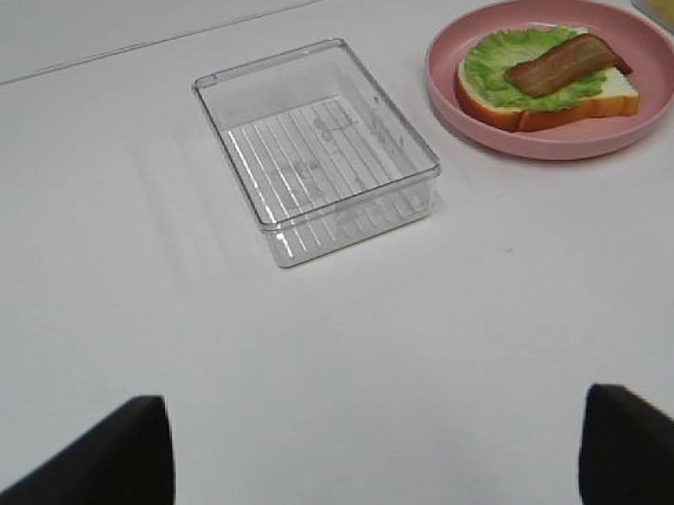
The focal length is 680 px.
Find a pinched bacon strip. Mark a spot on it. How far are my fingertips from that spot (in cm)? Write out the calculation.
Where the fingertips would meet: pixel (371, 437), depth ≈ 12.1 cm
Pinched bacon strip: pixel (583, 54), depth ≈ 56.4 cm
Ahead = object depth − fingertip depth = 56.4 − 12.1 = 44.3 cm
Right of the fingertips ≈ 17.5 cm
Down from the fingertips ≈ -20.1 cm
Distance = √(ahead² + right² + down²) = √(44.3² + 17.5² + (-20.1)²) = 51.7 cm
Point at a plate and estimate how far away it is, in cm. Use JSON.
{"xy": [586, 138], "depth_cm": 54.1}
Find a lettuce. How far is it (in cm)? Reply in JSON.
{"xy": [501, 48], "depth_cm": 59.3}
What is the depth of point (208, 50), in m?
0.67
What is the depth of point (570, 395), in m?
0.40
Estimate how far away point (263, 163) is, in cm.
55.2
